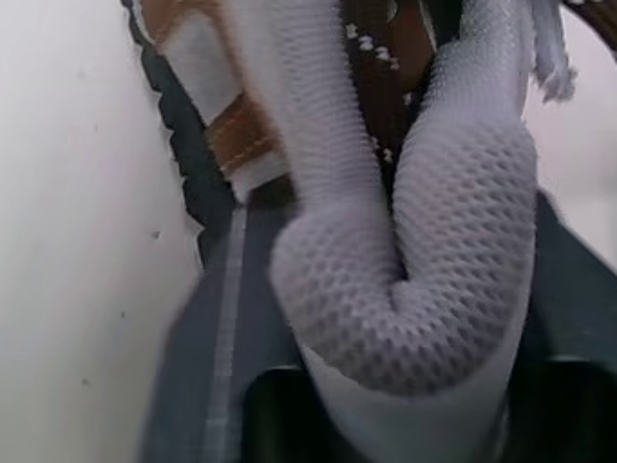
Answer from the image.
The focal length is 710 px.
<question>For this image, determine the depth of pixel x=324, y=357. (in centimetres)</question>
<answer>5.9 centimetres</answer>
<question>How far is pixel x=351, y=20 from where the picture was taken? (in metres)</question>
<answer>0.065 metres</answer>
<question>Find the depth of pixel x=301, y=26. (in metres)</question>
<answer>0.064 metres</answer>
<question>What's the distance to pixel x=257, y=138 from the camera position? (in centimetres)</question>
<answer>8.3 centimetres</answer>
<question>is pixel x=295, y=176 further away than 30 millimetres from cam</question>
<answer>yes</answer>
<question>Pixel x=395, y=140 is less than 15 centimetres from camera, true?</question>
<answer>yes</answer>
